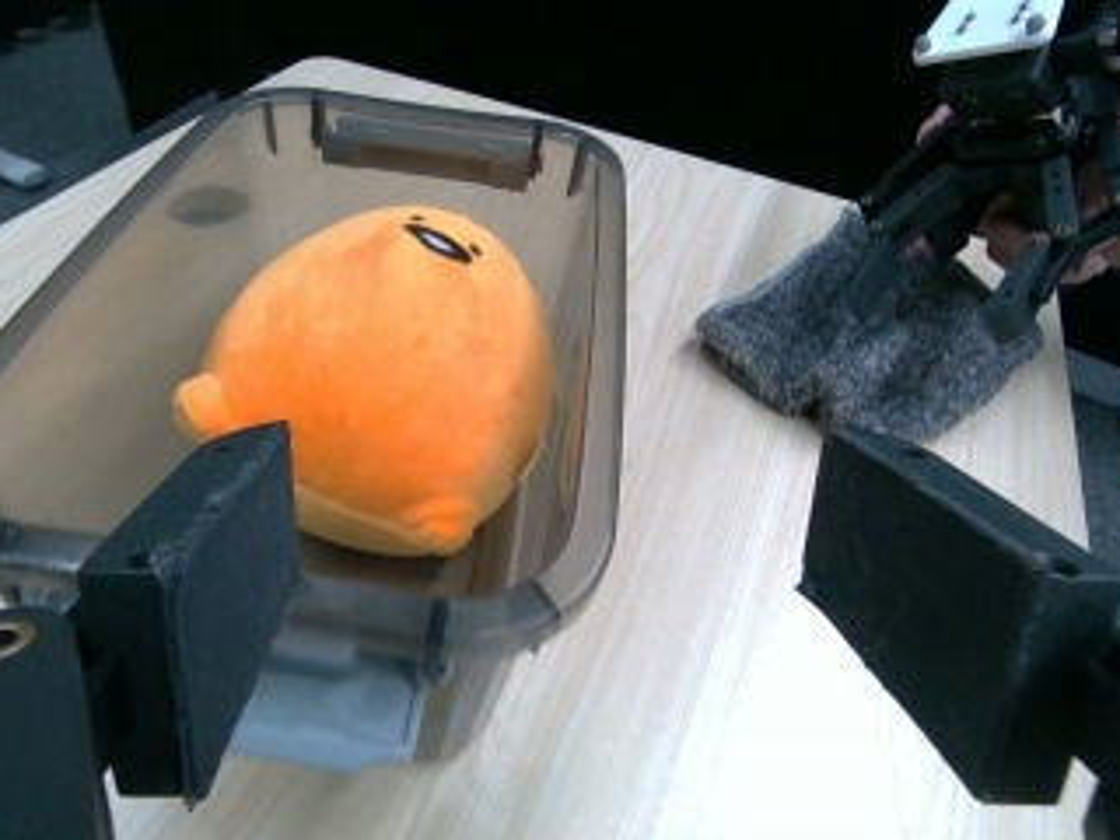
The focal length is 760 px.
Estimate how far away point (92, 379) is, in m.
0.231
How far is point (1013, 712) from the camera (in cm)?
6.9
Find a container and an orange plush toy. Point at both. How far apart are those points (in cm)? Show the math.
Container: at (47, 446), depth ≈ 21.2 cm
Orange plush toy: at (379, 348), depth ≈ 24.9 cm
Gap across the image ≈ 9.4 cm
Depth gap = 24.9 - 21.2 = 3.7 cm
Total distance = sqrt(gap across the image^2 + depth gap^2) = sqrt(9.4^2 + 3.7^2) = 10.1 cm
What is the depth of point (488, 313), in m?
0.274
